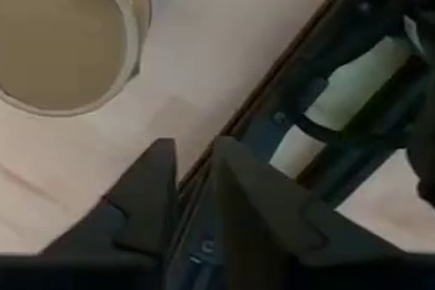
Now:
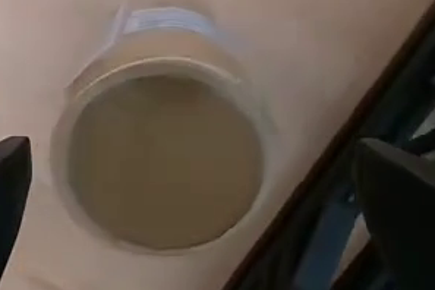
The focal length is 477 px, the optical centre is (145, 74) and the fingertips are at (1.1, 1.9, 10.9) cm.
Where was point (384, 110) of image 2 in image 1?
[317, 38]
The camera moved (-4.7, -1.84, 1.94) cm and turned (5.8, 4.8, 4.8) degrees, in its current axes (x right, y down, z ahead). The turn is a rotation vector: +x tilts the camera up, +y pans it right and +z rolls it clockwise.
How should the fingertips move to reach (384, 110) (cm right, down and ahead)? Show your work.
In image 1: (317, 38)
Lens distortion: small
Corrected for the turn = (317, 38) rotated by (-5.8, -4.8, -4.8) degrees = (271, 74)
Parallax in x = 271 - 384 = -113 px
Pixels from centre = 271 - 145 = 126 px
Depth = (focal length * move right - pixels from centre * move ahead) / parallax = (477 * (-4.7) - 126 * 1.94) / (-113) = (-2241.9 - 244.44) / (-113) = -2486.34 / (-113) = 22.0 cm
Right of the camera = (x - centre x) * depth / focal length = (384 - 145) * 22.0 / 477 = 11.0 cm
Down from the camera = (y - centre y) * depth / focal length = (110 - 74) * 22.0 / 477 = 1.7 cm
From the fingertips = (right, down, depth) - fingertips = (11.0, 1.7, 22.0) - (1.1, 1.9, 10.9) = (9.9, -0.2, 11.1) cm
Would closing now pinch that exact spot? no
